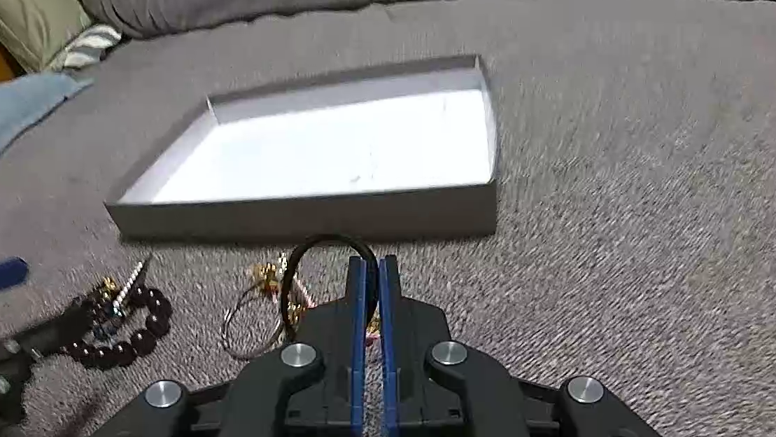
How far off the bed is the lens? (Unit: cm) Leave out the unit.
17.1
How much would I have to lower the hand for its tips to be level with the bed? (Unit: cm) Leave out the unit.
7.0
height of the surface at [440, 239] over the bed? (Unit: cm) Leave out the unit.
0.0
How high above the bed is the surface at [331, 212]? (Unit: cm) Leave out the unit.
2.0
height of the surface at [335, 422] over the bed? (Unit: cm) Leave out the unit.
10.0
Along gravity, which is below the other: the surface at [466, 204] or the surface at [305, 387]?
surface at [466, 204]
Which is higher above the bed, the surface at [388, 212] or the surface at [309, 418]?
surface at [309, 418]
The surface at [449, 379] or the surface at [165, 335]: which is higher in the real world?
surface at [449, 379]
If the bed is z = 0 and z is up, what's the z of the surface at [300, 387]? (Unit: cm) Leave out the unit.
9.9
